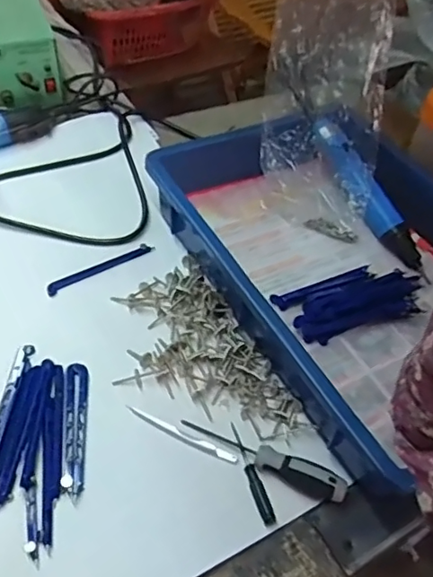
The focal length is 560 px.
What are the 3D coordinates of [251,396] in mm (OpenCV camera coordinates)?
(32, 100, 523)

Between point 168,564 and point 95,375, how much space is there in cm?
17.8

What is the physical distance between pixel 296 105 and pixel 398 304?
11.15 inches

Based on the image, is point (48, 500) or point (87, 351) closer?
point (48, 500)

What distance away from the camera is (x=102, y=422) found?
1.655 feet

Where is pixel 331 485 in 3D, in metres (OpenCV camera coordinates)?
(0.093, 0.160, 0.458)

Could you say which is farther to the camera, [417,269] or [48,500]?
[417,269]

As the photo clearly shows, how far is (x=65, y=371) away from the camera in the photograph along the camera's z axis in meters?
0.53

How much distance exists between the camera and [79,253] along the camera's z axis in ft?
2.10

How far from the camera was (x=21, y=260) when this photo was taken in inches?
24.46

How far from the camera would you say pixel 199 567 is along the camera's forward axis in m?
0.45

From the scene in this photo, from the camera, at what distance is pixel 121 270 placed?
2.058 ft

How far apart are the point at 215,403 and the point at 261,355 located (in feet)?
0.22

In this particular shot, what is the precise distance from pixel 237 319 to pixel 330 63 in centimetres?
31.6

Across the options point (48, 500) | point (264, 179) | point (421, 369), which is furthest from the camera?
point (264, 179)

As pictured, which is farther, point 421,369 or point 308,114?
point 308,114

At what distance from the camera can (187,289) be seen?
602mm

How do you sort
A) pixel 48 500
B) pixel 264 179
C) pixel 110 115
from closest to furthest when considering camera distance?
pixel 48 500 < pixel 264 179 < pixel 110 115

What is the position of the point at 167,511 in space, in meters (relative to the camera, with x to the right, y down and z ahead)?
(-0.041, 0.188, 0.473)

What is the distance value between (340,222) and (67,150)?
0.36 meters

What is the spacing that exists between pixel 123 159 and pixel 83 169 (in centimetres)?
5.2

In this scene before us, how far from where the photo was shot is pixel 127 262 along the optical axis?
0.64m

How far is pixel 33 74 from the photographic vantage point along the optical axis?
777mm
